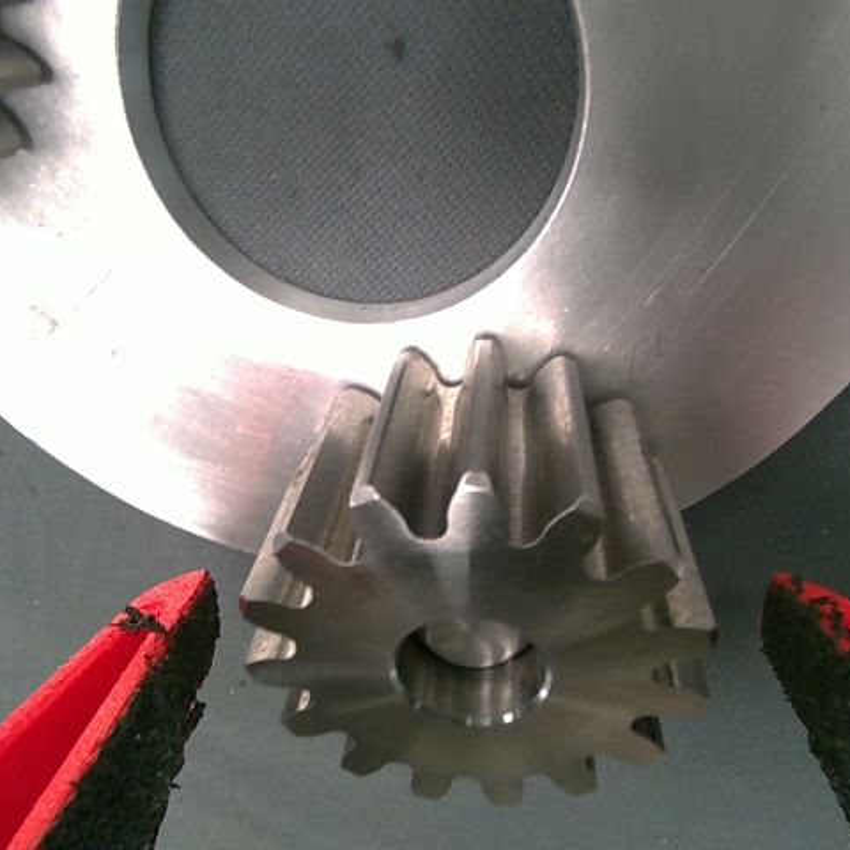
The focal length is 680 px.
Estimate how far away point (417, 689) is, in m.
0.079
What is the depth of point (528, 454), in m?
0.079
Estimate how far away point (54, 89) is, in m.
0.077
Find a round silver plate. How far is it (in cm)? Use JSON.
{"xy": [774, 176], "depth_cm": 7.7}
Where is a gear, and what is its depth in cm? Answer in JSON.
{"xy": [477, 601], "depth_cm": 7.1}
